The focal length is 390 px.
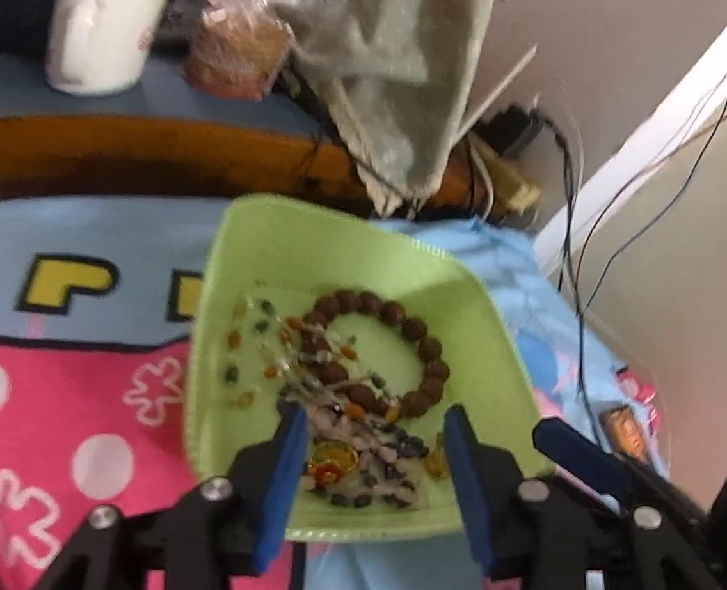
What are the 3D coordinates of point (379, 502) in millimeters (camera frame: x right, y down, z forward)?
(7, 97, 168)

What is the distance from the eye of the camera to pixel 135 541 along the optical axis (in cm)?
6.2

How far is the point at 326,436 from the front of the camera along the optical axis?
0.17 metres

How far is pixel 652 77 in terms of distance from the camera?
321mm

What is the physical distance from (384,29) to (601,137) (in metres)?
0.30

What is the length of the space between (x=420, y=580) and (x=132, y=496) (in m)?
0.14

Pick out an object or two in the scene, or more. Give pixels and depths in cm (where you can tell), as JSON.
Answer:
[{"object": "white mug", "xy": [103, 29]}, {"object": "wooden desk", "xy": [48, 144]}, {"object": "yellow-and-red charm", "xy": [331, 463], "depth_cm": 16.1}, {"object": "brown bead bracelet", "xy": [420, 335]}, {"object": "light green tray", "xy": [266, 252], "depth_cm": 22.2}]

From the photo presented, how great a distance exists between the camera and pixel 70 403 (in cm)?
13.1

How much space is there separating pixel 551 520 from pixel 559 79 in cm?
54.4

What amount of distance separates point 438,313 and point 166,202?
202 millimetres

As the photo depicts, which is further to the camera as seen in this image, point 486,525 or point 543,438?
point 543,438

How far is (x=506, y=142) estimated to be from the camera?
428 mm

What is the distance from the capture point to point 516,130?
16.34 inches

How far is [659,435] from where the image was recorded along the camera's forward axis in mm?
377

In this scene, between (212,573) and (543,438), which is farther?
(543,438)

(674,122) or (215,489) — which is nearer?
(215,489)

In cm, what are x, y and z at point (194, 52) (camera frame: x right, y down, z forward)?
(-13.9, -20.2, 25.9)

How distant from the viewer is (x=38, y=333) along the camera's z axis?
0.463 feet
